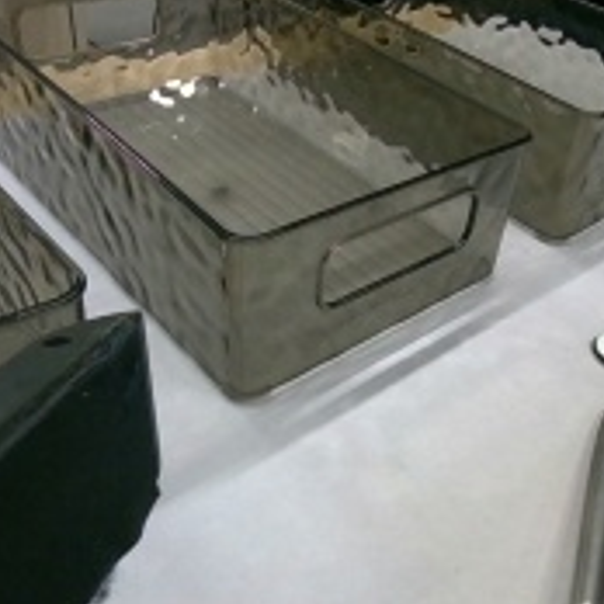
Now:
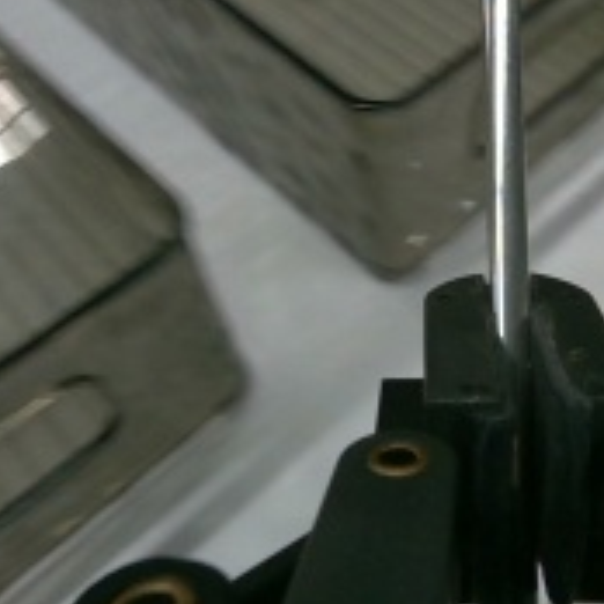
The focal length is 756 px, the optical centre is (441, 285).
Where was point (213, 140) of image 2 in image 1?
[116, 286]
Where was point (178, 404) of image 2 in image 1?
hidden
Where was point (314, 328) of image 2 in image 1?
[166, 428]
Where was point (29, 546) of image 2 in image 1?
out of view
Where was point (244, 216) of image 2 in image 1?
hidden
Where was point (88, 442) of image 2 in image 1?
out of view
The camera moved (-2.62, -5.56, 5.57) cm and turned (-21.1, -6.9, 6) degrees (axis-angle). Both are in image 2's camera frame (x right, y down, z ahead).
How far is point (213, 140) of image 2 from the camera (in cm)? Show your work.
In image 1: (116, 286)
Lens distortion: small
Corrected for the turn = (116, 286) rotated by (21.1, 6.9, -6) degrees = (191, 32)
Shift in y = 32 - 140 = -108 px
Pixels from centre = 32 - 285 = -253 px
Depth = (focal length * move down - pixels from centre * move ahead) / shift = (756 * (-5.56) - (-253) * 5.57) / (-108) = (-4203.36 - (-1409.21)) / (-108) = -2794.15 / (-108) = 25.9 cm
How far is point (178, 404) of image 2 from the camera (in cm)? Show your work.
In image 1: hidden, so can't triangulate
Depth by eye ≈ 18.8 cm
